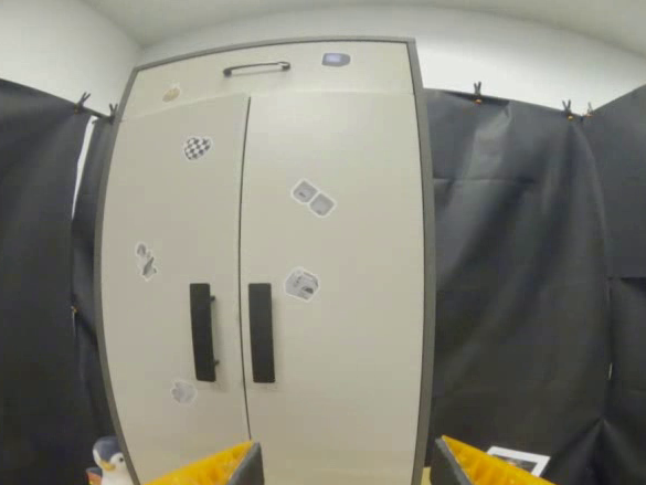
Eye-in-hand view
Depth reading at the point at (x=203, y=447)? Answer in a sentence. It's about 16.8 in away.
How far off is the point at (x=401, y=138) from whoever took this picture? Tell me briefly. Roughly 19.3 in from the viewpoint.
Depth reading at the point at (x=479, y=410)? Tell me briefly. About 36.3 in from the camera.
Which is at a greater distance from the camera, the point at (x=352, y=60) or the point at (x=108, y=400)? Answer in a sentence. The point at (x=352, y=60) is the farther one.
